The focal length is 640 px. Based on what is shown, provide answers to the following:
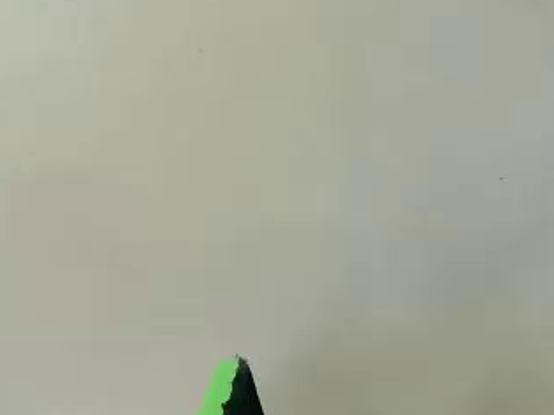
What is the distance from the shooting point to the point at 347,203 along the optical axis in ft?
0.84

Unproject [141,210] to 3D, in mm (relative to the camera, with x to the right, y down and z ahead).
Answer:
(-62, 2, 288)

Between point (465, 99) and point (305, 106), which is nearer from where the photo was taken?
point (465, 99)

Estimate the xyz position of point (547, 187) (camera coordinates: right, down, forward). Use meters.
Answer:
(0.103, -0.007, 0.228)

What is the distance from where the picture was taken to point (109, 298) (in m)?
0.29

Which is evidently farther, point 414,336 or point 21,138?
point 21,138

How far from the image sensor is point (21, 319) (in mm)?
312

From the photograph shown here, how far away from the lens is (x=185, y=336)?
27.8 cm

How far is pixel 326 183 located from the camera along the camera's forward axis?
0.26 meters

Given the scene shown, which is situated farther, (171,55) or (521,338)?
(171,55)

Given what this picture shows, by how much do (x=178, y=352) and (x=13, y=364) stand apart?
104 mm

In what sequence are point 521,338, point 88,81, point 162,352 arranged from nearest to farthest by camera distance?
point 521,338 < point 162,352 < point 88,81

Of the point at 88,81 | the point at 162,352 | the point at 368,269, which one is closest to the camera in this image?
the point at 368,269

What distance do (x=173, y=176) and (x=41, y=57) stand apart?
0.349 ft

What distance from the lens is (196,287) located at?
0.909 feet

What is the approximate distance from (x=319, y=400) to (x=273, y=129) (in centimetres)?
11.5

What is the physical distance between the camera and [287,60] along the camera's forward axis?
10.52 inches

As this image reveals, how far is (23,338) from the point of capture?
1.020 feet

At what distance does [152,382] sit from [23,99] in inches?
6.27

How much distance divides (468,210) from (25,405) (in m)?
0.24

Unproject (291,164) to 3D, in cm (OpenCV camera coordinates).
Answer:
(0.6, -1.8, 26.4)

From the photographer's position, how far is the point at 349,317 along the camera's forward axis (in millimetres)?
253

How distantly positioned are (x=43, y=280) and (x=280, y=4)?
0.18m
